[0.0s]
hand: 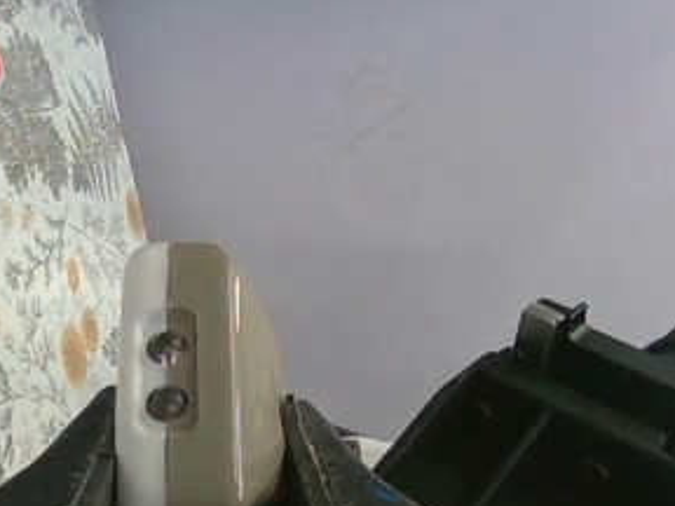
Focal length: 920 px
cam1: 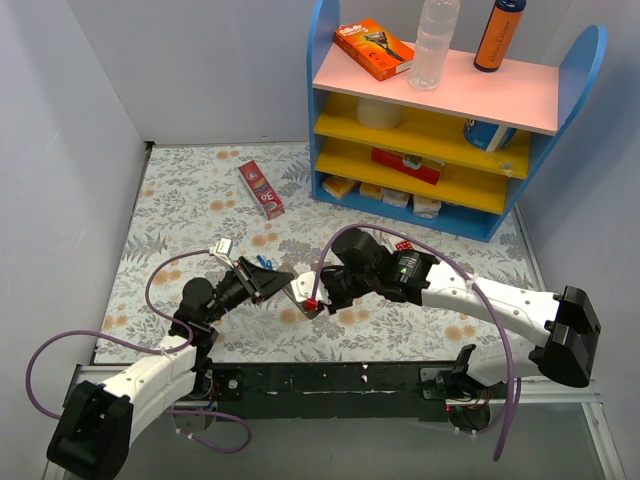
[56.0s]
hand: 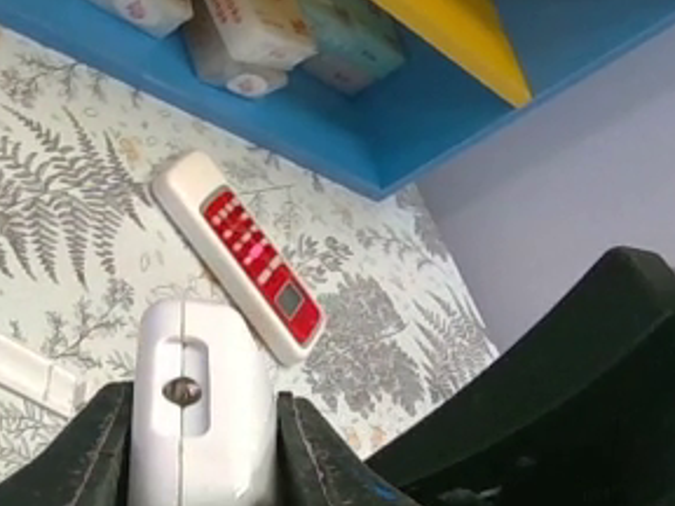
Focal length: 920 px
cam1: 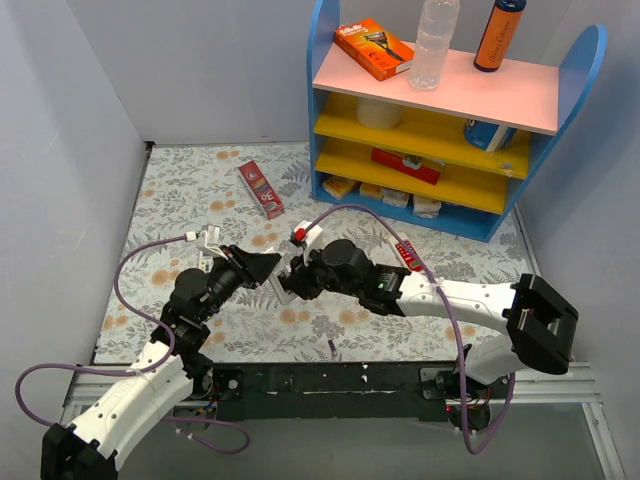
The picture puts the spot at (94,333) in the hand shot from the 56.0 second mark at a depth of 41.8 centimeters.
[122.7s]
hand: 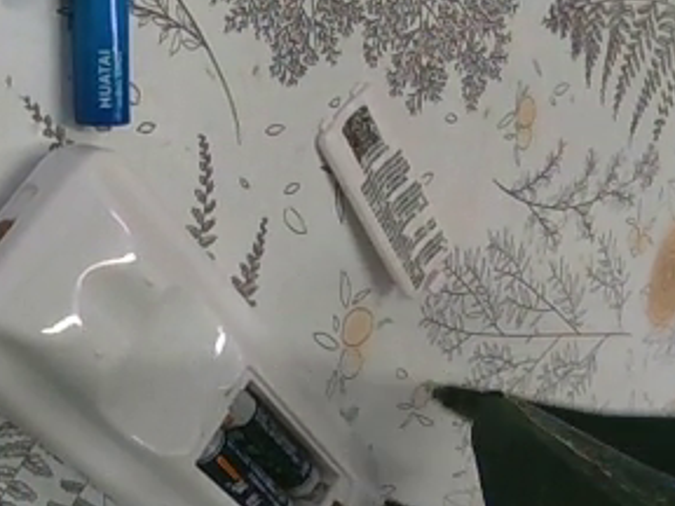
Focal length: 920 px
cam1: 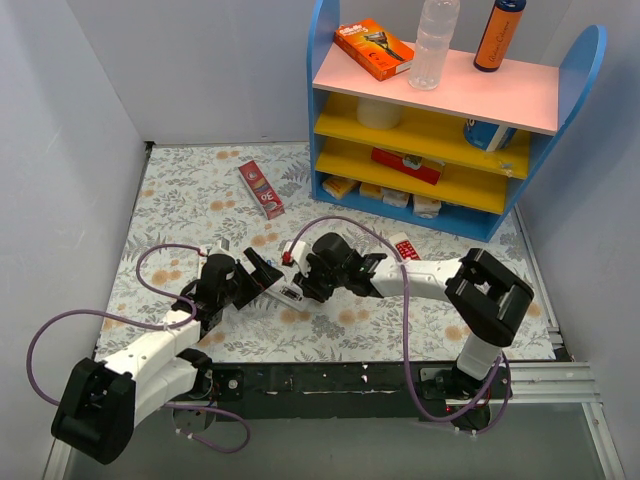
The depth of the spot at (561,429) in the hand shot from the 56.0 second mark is 18.2 centimeters.
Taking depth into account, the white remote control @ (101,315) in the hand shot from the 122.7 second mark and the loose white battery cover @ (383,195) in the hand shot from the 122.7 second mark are 10.1 centimeters apart.
